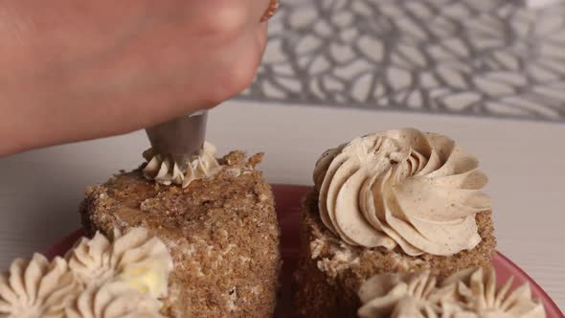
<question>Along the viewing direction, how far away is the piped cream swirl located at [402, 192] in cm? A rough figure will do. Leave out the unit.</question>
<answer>34</answer>
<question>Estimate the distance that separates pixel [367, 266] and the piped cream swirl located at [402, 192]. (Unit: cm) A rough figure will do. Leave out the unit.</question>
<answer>3</answer>
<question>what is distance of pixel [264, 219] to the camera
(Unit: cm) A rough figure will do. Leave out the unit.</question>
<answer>35</answer>
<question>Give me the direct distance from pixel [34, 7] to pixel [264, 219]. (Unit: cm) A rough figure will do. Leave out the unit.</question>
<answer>11</answer>
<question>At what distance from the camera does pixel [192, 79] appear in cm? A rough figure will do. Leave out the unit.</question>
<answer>27</answer>
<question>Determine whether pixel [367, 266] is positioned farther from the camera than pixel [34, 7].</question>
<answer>Yes.</answer>
